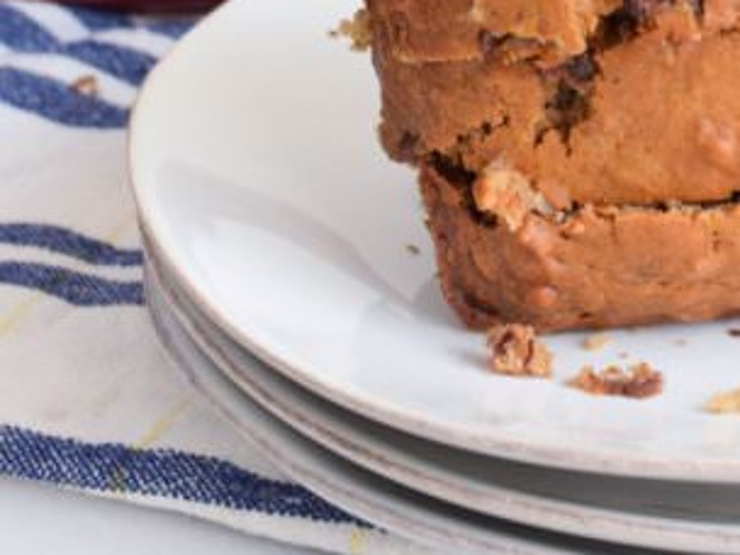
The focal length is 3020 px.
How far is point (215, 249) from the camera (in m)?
0.372
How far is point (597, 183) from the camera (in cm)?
37.2
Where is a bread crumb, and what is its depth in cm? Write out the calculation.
Position in the image: (619, 380)
Endpoints: (568, 380), (663, 380)
Size in the image = 663 - 568 = 95 px
True size: about 1.1 cm
Distance from the camera = focal length * true size / size in the image = 3020 * 1.1 / 95 = 35.0 cm
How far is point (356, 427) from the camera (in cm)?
34.9
